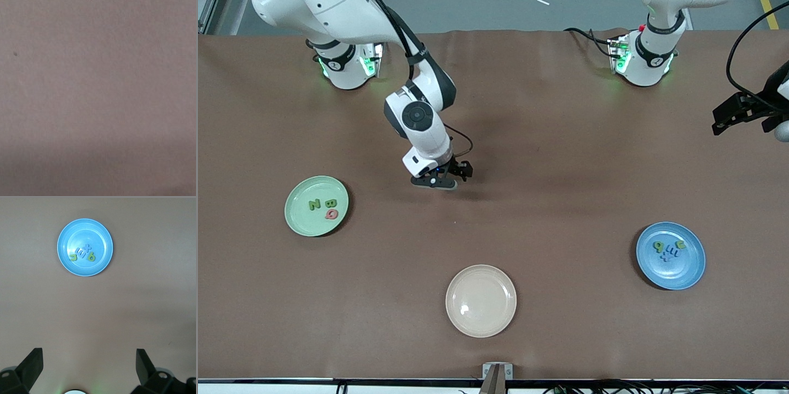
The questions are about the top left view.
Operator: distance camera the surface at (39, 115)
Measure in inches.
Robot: Depth: 7.3 in.
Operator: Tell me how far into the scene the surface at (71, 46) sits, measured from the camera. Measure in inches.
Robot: It's roughly 7.1 in from the lens.
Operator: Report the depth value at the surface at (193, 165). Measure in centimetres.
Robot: 16.5 cm.
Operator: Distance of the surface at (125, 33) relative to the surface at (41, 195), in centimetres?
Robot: I'd say 8.8 cm.
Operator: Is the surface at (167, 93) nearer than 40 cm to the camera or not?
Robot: yes
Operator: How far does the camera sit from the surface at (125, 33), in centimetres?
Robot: 17.3 cm from the camera.
